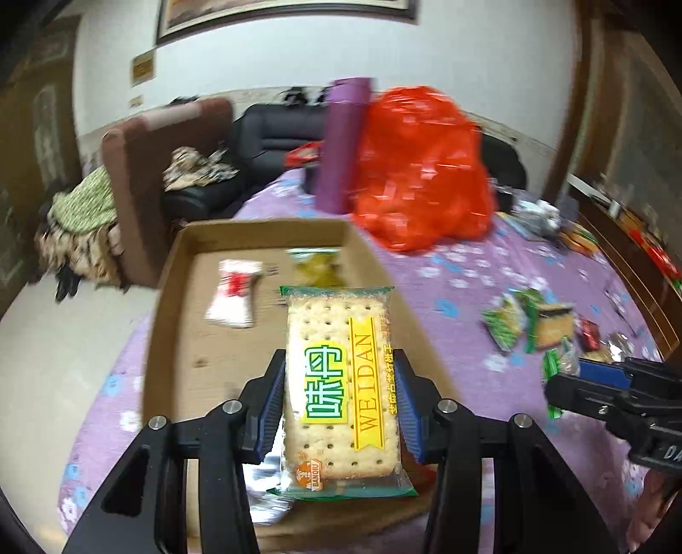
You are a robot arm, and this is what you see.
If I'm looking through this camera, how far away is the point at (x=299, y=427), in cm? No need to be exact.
9

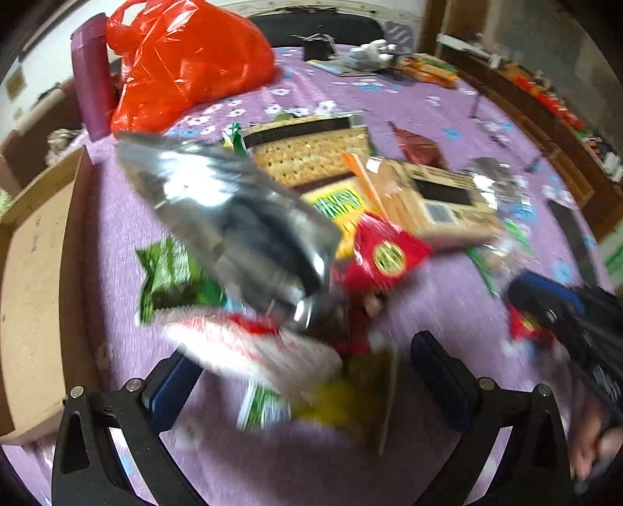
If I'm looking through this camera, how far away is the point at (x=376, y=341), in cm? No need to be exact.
12

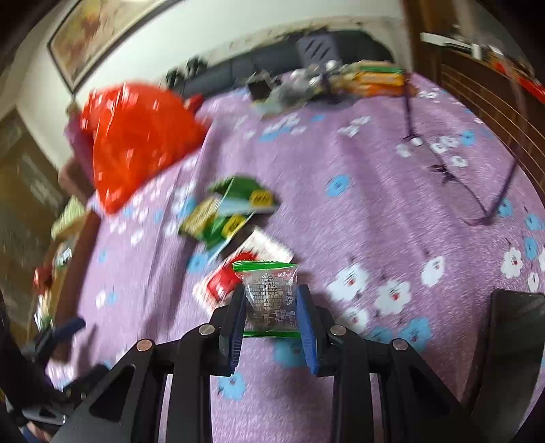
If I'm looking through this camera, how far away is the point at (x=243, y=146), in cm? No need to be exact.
27

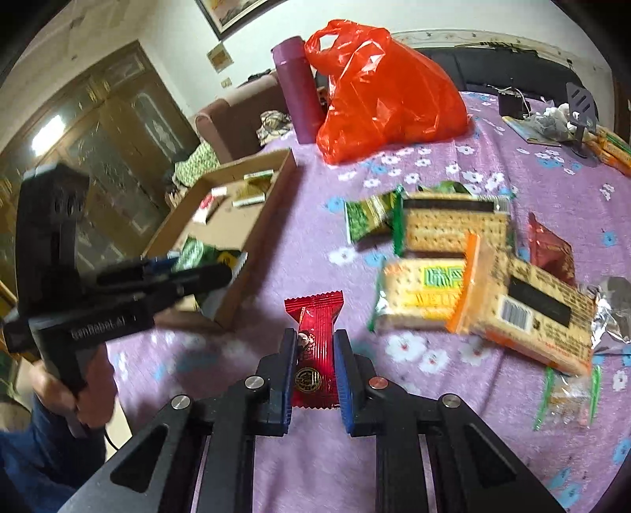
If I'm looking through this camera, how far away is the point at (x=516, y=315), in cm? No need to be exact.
10

